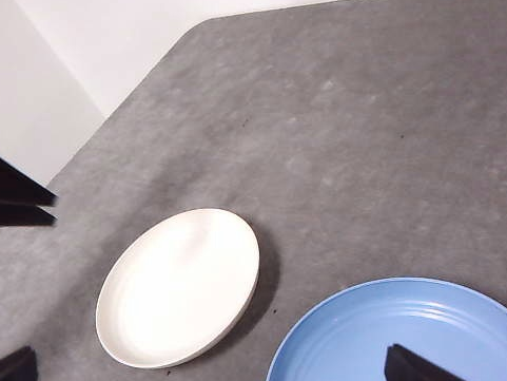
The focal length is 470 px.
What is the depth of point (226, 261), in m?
0.506
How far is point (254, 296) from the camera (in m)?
0.473
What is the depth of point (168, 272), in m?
0.545
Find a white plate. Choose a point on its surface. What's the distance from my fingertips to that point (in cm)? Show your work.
Where the fingertips would meet: at (214, 360), depth: about 12.3 cm
White plate: at (175, 292), depth: about 51.9 cm
Forward = object depth - fingertip depth = 51.9 - 12.3 = 39.6 cm
Right of the fingertips: about -4.0 cm
Down from the fingertips: about 2.1 cm
Straight-line distance = sqrt(forward^2 + right^2 + down^2) = sqrt(39.6^2 + (-4.0)^2 + 2.1^2) = 39.9 cm
